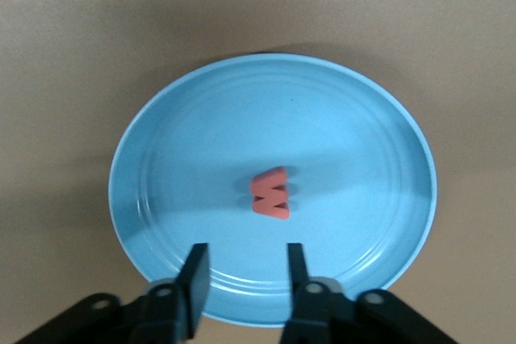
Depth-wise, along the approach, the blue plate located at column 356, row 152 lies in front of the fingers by 5 cm.
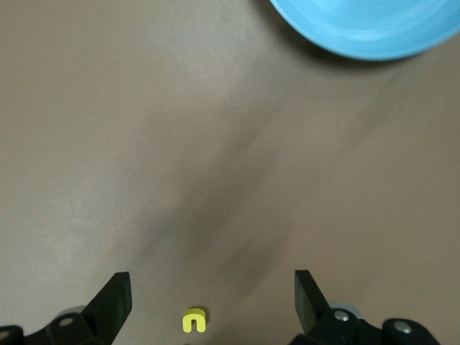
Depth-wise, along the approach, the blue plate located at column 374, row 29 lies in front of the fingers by 6 cm.
